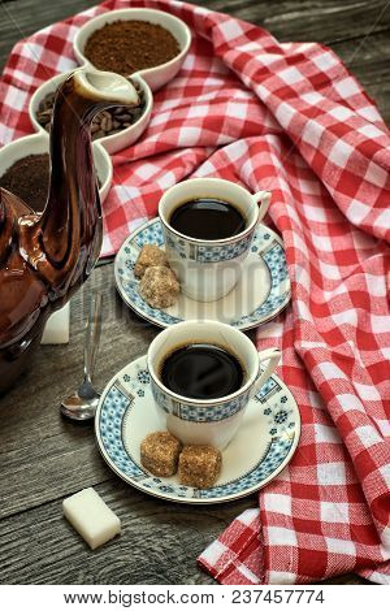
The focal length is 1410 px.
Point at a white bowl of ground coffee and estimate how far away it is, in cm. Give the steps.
Location: (135, 44)
Edges: (74, 39), (189, 47)
Span in pixels = √((189 - 74)² + (47 - 39)²) = 115 px
True span ≈ 8.6 cm
Distance from the camera = focal length × true span / span in pixels = 1410 × 8.6 / 115 = 105.4 cm
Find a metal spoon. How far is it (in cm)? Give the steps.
Location: (86, 390)
Edges: (78, 419), (99, 294)
Span in pixels = √((99 - 78)² + (419 - 294)²) = 127 px
True span ≈ 7.4 cm
Distance from the camera = focal length × true span / span in pixels = 1410 × 7.4 / 127 = 82.2 cm
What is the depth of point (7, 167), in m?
0.95
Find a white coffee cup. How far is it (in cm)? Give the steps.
Location: (211, 411)
Edges: (193, 443), (222, 323)
Span in pixels = √((222 - 193)² + (443 - 323)²) = 123 px
True span ≈ 7.0 cm
Distance from the camera = focal length × true span / span in pixels = 1410 × 7.0 / 123 = 80.2 cm
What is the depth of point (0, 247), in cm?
76.6
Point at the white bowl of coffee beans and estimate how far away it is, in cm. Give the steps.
Location: (105, 121)
Edges: (30, 104), (148, 121)
Span in pixels = √((148 - 30)² + (121 - 104)²) = 119 px
True span ≈ 8.5 cm
Distance from the camera = focal length × true span / span in pixels = 1410 × 8.5 / 119 = 100.7 cm
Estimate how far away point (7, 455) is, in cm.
80.8
